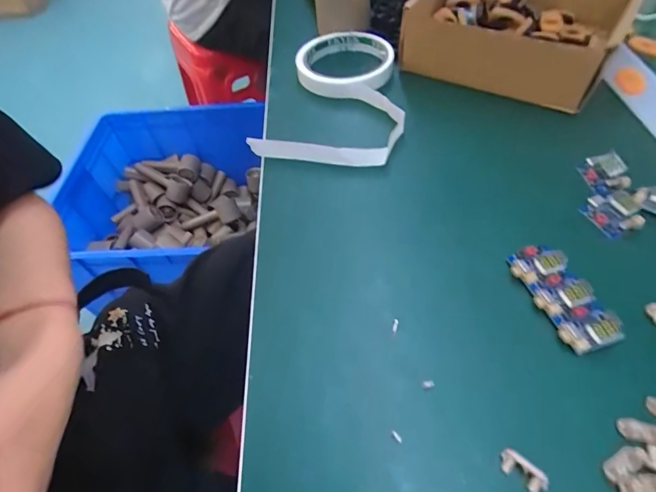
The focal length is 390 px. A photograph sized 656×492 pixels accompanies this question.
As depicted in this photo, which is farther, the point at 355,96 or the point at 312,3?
the point at 312,3

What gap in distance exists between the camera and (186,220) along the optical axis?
3.401 feet

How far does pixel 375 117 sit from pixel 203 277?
21.9 cm

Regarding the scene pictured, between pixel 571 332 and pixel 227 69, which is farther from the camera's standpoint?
pixel 227 69

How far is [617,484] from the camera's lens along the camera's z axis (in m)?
0.168

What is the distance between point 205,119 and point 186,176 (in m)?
0.154

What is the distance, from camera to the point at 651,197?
9.83 inches

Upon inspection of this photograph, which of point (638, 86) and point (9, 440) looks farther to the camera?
point (638, 86)

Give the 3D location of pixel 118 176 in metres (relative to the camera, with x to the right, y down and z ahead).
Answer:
(-0.544, -0.180, 1.025)

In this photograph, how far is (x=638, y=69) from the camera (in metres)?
0.319

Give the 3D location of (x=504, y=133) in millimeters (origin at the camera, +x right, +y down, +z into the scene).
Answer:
(146, -93, 325)

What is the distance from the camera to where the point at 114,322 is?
35.4cm

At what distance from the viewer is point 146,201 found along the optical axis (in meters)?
1.025

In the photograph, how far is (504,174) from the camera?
1.075ft

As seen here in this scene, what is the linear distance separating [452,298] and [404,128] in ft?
0.546

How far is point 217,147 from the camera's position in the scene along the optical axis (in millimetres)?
1047

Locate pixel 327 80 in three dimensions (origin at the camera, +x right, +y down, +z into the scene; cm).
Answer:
(0.0, -14.7, 34.9)

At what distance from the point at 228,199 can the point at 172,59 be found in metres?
1.251

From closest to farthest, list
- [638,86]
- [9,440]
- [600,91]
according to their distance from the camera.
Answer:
[9,440] < [600,91] < [638,86]

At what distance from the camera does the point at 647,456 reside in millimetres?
170

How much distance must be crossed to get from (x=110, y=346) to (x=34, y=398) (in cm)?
13.7

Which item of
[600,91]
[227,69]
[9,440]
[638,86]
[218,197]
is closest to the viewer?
[9,440]

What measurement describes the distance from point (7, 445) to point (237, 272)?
0.685ft
